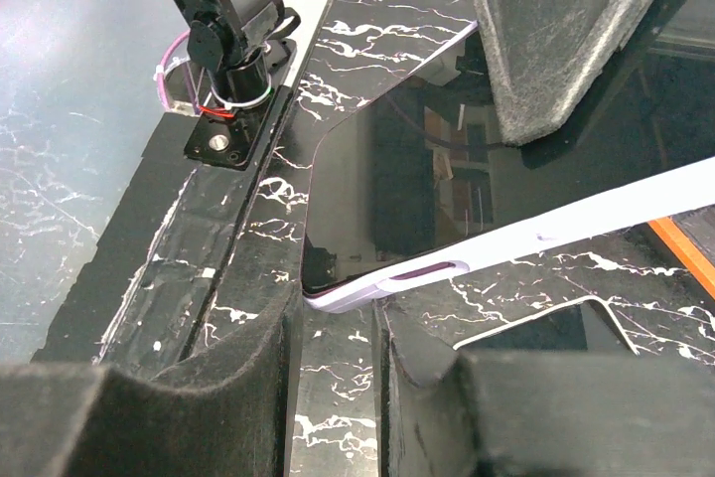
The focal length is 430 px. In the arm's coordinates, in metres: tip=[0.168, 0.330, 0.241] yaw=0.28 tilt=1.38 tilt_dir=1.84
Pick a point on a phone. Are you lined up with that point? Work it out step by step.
Phone: pixel (438, 203)
Spot straight below the gripper: (338, 293)
Error right in the image ≈ 0.025 m
Error up in the image ≈ 0.003 m
Image right, in the arm's axes = (cos(yaw), sin(yaw)) = (cos(0.28), sin(0.28)) = (0.961, 0.276)
Image up, in the arm's axes = (-sin(yaw), cos(yaw)) = (-0.276, 0.961)
Move = error right × image right + error up × image up = 0.025 × (0.961, 0.276) + 0.003 × (-0.276, 0.961) = (0.023, 0.010) m
New position = tip + move = (0.168, 0.330) + (0.023, 0.010) = (0.191, 0.340) m
Length of the move = √(0.023² + 0.010²) = 0.025 m
Lined up (within 0.02 m)? 0.025 ≥ 0.02, so no
